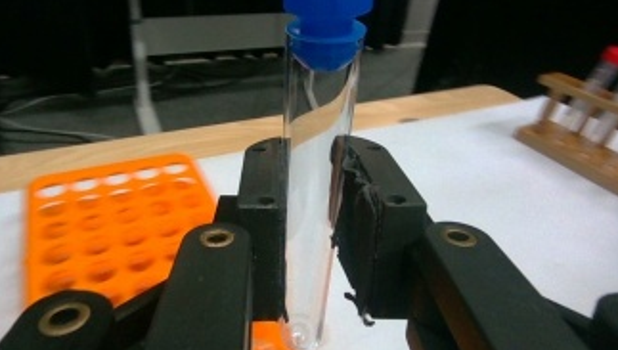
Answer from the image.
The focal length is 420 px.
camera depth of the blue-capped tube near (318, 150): 7.5 cm
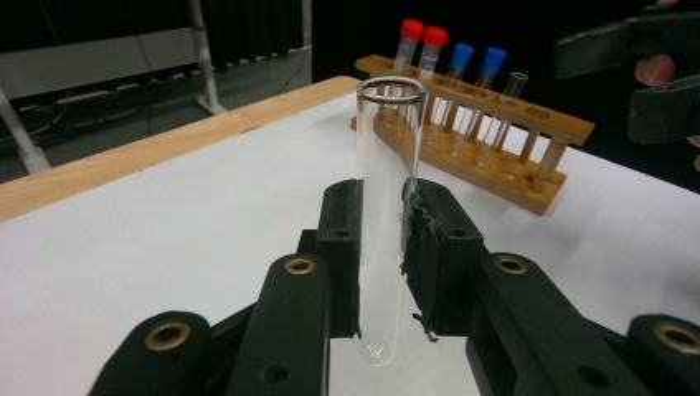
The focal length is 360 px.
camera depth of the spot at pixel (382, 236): 8.5 cm
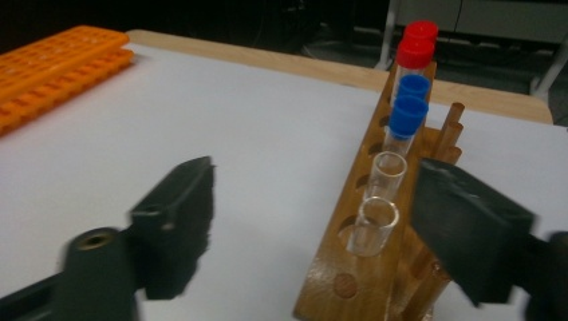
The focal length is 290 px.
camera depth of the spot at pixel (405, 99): 14.4 cm
